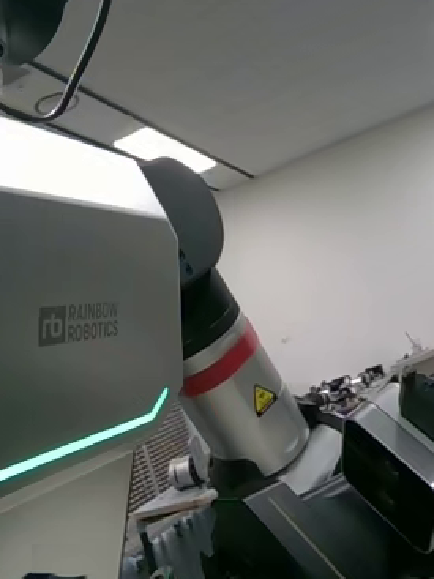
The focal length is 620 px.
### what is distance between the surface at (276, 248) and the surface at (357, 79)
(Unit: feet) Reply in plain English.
The distance from the surface at (276, 248) to the surface at (357, 79) is 6.2 feet.

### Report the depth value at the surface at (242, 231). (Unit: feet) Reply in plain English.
Seen from the camera, the surface at (242, 231) lies at a depth of 20.0 feet.

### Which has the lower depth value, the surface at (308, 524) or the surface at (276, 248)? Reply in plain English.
Depth-wise, of the surface at (308, 524) and the surface at (276, 248), the nearer is the surface at (308, 524).

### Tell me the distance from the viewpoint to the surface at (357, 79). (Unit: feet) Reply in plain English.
Measured from the camera, the surface at (357, 79) is 14.5 feet away.

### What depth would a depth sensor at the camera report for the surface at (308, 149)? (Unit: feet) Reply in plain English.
The distance between the camera and the surface at (308, 149) comes out to 18.5 feet.

